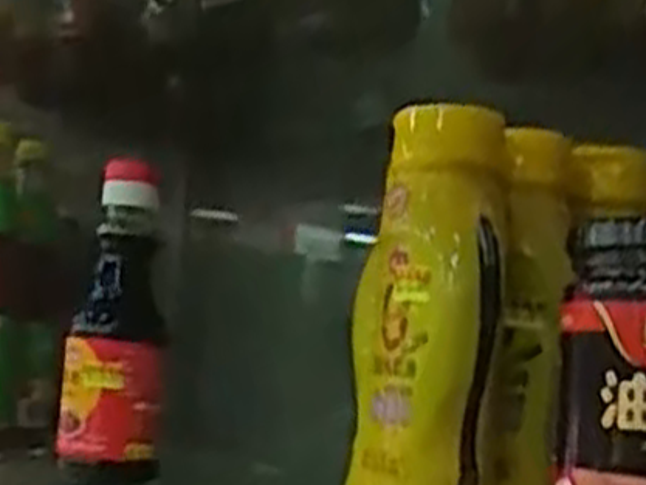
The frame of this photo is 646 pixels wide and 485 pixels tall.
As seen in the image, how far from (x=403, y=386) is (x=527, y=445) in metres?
0.059

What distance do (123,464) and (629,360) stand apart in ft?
0.992

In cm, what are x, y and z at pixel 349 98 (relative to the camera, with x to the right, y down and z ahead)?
(1.8, -10.4, 89.6)

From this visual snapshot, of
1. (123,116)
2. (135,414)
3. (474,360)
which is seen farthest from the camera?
(123,116)

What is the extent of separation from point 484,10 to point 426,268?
8.30 inches

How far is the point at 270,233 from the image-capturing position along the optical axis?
102.5 centimetres

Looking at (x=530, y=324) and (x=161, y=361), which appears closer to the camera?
(x=530, y=324)

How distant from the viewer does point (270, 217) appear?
100.4cm

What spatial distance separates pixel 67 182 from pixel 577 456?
1.346 feet

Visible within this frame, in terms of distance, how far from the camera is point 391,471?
16.48 inches

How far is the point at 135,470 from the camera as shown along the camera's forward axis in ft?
1.943

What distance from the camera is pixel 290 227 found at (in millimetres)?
1025

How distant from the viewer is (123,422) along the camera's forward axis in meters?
0.585

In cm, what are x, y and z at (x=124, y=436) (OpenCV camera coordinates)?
(-9.7, 9.5, 58.7)

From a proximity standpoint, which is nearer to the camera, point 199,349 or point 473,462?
point 473,462

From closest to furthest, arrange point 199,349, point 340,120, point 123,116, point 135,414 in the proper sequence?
point 135,414
point 123,116
point 340,120
point 199,349

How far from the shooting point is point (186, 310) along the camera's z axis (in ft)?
3.500

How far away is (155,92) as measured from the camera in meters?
0.768

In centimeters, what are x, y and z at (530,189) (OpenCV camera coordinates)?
(7.7, -2.0, 46.9)

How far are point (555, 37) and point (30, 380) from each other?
34.0 cm

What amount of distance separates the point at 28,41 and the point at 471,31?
11.51 inches

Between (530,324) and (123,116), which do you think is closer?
(530,324)

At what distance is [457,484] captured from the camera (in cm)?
41.2
